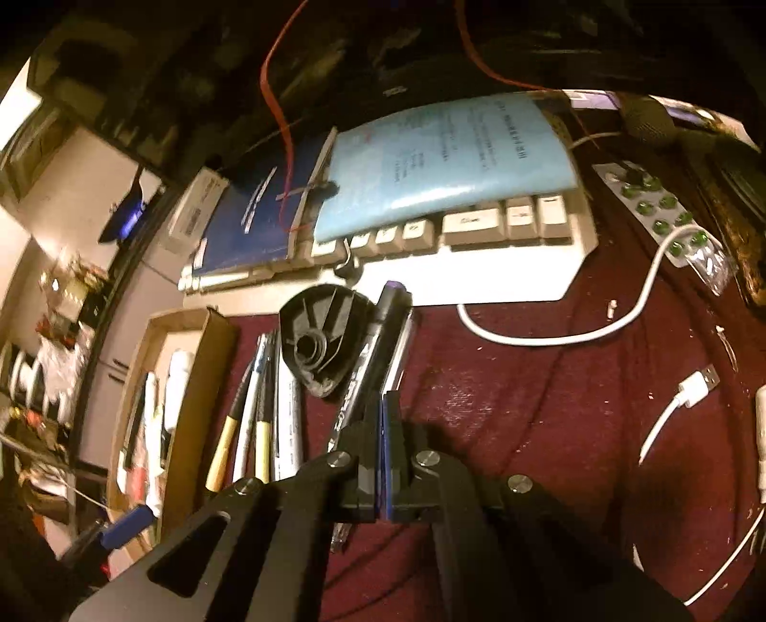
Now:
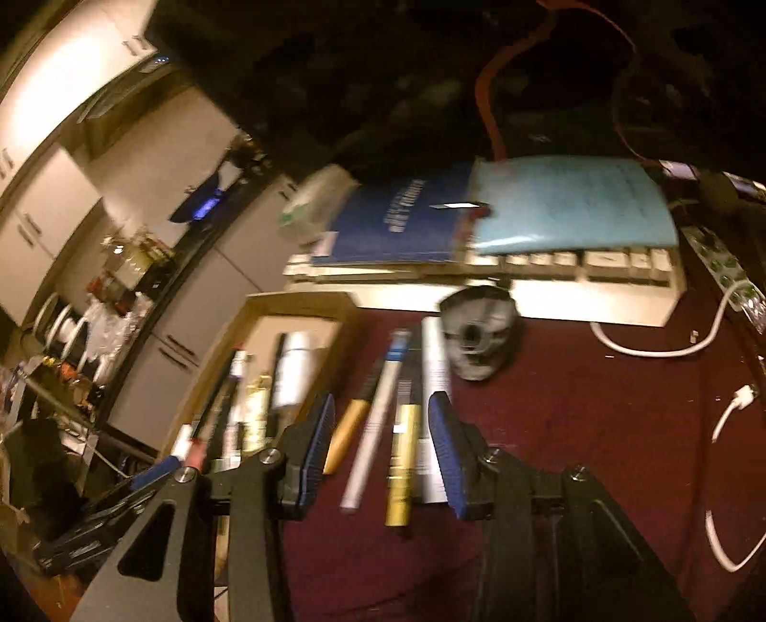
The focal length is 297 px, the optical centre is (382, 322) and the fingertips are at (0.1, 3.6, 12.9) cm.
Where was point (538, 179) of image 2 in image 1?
[390, 139]
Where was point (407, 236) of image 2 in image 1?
[254, 235]
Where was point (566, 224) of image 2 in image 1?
[415, 186]
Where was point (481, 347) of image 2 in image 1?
[313, 359]
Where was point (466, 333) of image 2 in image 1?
[301, 344]
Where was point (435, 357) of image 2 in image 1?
[286, 368]
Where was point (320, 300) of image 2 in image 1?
[193, 317]
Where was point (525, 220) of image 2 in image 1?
[368, 191]
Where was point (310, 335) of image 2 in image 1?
[189, 353]
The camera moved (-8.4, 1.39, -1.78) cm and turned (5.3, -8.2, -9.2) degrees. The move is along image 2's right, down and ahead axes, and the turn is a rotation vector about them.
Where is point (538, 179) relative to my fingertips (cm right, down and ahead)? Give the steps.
Match in image 1: (390, 139)
Lens distortion: too large to triangulate
Depth by eye ≈ 21.5 cm
Right of the camera ≈ 13.9 cm
Down from the camera ≈ -12.7 cm
From the fingertips = (right, down, depth) − fingertips = (13.9, -12.7, 21.5) − (0.1, 3.6, 12.9) = (13.8, -16.3, 8.6) cm
If I closed now, would that point be between the fingertips? no
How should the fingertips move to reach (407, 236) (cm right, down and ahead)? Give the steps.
Match in image 1: (254, 235)
Lens distortion: too large to triangulate
Depth by eye ≈ 26.0 cm
Right of the camera ≈ 2.3 cm
Down from the camera ≈ -7.8 cm
From the fingertips = (right, down, depth) − fingertips = (2.3, -7.8, 26.0) − (0.1, 3.6, 12.9) = (2.2, -11.4, 13.1) cm
If I closed now, would that point be between the fingertips? no
